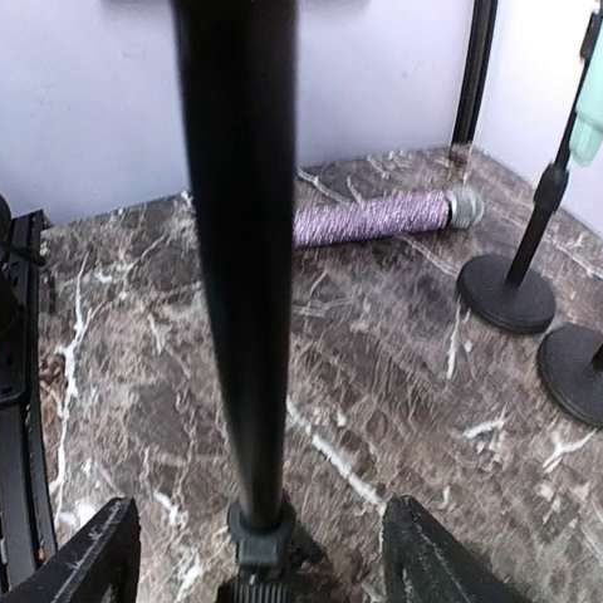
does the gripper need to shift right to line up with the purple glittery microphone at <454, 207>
Yes.
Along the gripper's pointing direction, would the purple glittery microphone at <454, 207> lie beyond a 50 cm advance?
No.
